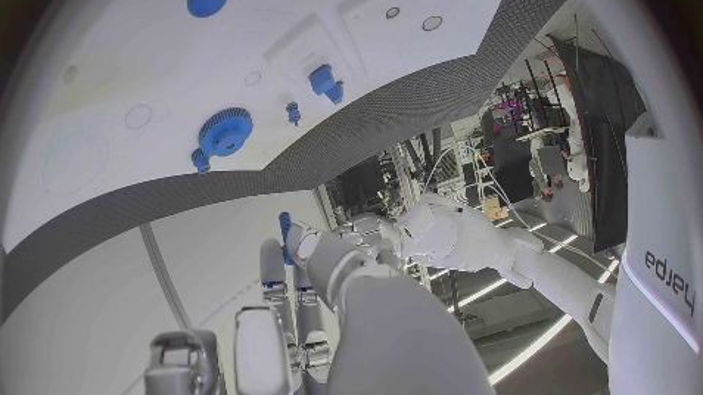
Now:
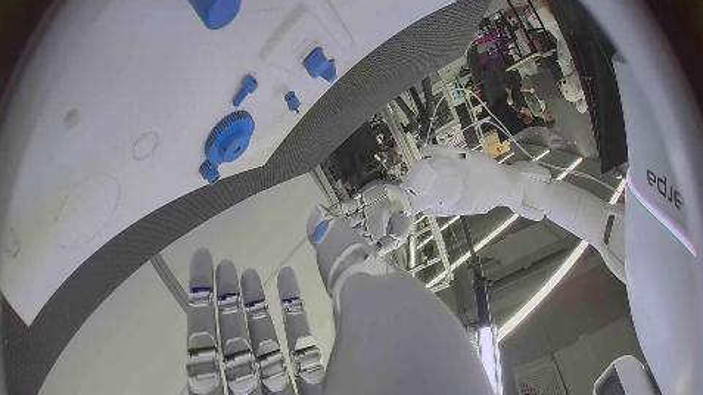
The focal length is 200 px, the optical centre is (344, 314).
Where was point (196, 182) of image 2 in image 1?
[187, 166]
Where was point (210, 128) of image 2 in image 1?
[206, 118]
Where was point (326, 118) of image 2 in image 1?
[331, 141]
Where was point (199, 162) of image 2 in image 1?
[192, 148]
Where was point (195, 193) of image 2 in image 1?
[185, 178]
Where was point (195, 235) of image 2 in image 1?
[188, 218]
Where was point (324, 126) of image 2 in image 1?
[329, 148]
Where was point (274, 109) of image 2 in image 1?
[275, 117]
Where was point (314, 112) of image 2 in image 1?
[319, 132]
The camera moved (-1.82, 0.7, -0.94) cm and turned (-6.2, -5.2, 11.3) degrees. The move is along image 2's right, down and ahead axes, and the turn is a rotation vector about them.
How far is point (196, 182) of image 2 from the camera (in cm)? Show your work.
Same point in image 1: (187, 166)
Lens distortion: too large to triangulate
Depth by eye ~ 18.1 cm
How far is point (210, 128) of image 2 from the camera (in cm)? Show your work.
Same point in image 1: (206, 118)
Lens distortion: too large to triangulate
Depth by eye ~ 13.0 cm
